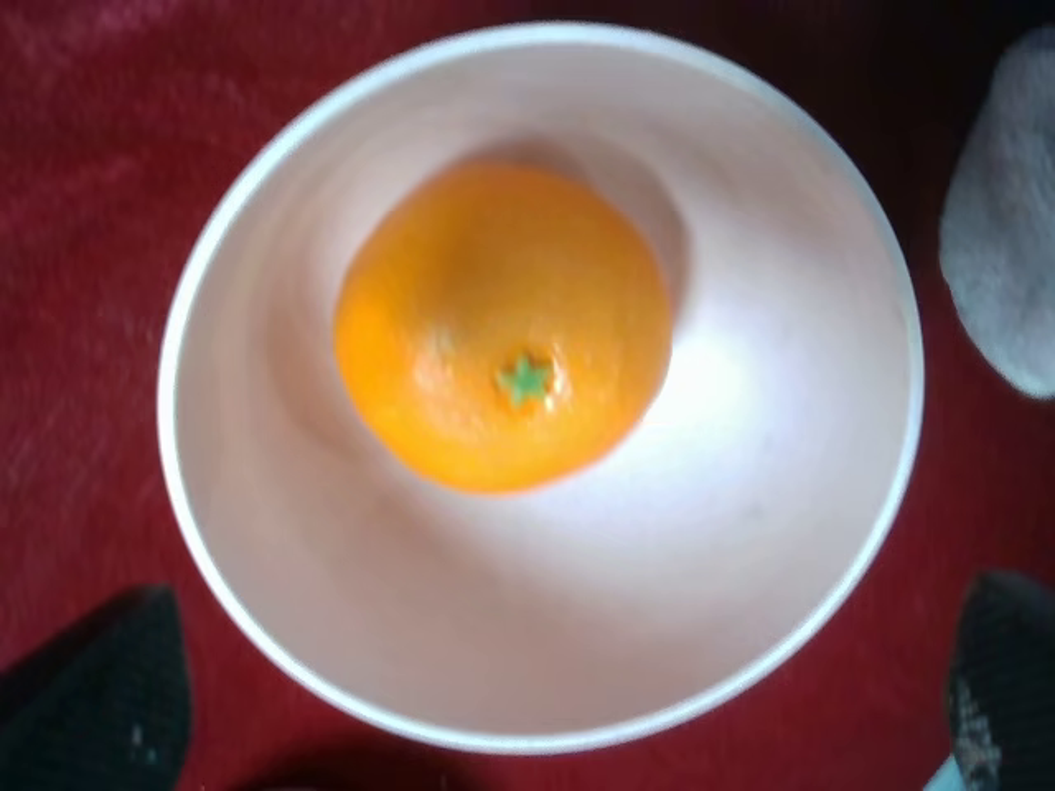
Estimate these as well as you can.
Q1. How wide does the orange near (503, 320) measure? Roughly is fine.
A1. 7 cm.

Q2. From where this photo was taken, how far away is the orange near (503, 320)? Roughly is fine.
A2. 20 cm.

